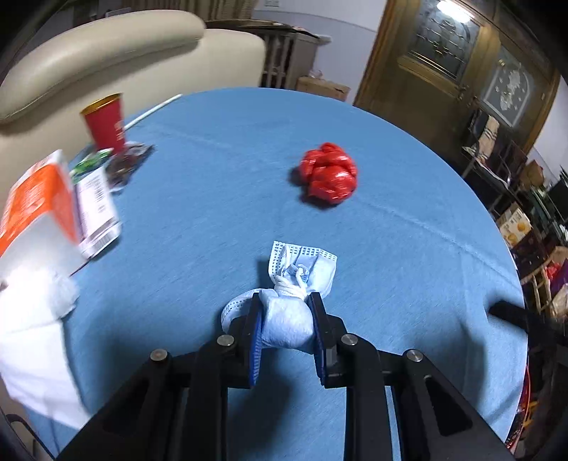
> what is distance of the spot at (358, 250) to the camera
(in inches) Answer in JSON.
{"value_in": 7.6}
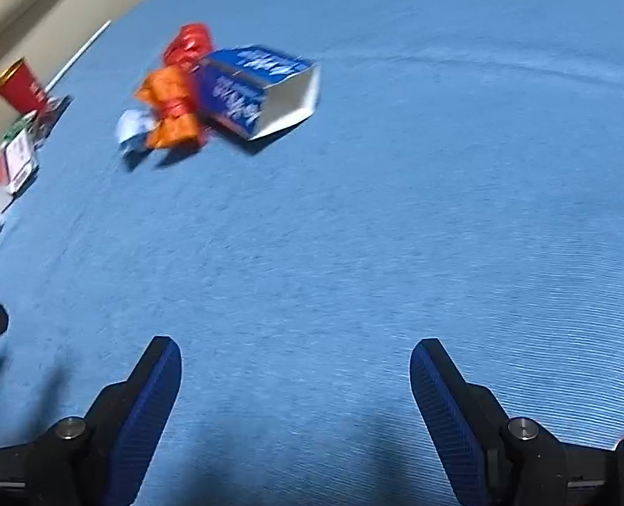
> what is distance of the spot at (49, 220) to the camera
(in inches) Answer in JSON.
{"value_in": 13.5}
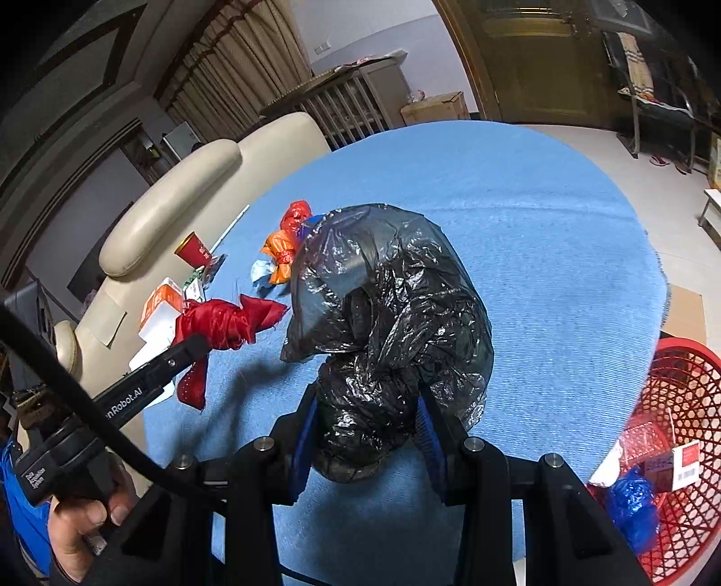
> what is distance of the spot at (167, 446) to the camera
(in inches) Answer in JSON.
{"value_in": 10.1}
